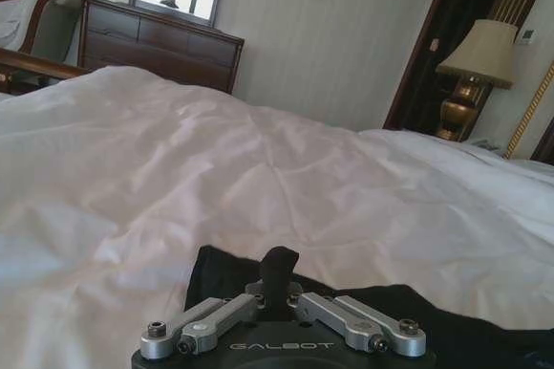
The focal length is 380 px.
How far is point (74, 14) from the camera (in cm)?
267.3
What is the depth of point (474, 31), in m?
2.202
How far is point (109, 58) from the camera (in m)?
2.739
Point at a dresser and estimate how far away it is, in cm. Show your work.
Pixel: (187, 54)
Edges: (81, 30), (236, 67)
Apparent size = sqrt((236 - 81)^2 + (67 - 30)^2) = 159 px
Real size: about 113.0 cm
Distance from the camera = focal length * real size / apparent size = 380 * 113.0 / 159 = 270.1 cm
